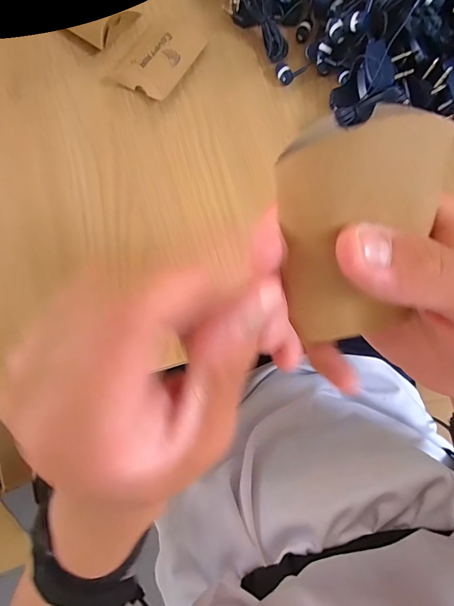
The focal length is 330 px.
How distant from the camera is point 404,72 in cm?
26.3

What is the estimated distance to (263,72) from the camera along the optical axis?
30.8cm

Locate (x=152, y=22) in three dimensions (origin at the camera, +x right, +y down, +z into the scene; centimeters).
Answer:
(-7.0, -26.2, 31.2)

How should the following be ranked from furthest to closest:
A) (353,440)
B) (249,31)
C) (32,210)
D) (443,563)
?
(353,440) > (249,31) > (32,210) > (443,563)

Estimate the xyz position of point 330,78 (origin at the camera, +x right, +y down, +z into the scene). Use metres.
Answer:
(0.094, -0.203, 0.303)

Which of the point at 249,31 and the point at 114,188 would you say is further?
the point at 249,31

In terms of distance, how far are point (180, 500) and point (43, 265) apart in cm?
28.0

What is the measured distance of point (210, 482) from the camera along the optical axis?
35.5 centimetres

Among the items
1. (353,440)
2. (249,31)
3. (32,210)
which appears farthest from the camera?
(353,440)

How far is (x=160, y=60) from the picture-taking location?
11.62 inches

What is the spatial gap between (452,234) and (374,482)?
296 mm

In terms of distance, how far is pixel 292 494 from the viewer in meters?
0.330

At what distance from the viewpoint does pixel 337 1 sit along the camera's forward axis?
296mm

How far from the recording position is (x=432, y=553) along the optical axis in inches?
9.67

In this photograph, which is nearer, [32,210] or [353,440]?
[32,210]

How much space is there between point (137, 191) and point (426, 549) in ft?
1.193

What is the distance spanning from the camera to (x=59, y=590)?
0.176m

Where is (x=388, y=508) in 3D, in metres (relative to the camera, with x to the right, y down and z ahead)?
(0.151, 0.192, 0.312)

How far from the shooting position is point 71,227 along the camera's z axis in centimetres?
28.1

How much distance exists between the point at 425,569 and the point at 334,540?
3.27 inches

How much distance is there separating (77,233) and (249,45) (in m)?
0.237

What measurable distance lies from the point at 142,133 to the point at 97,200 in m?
0.073
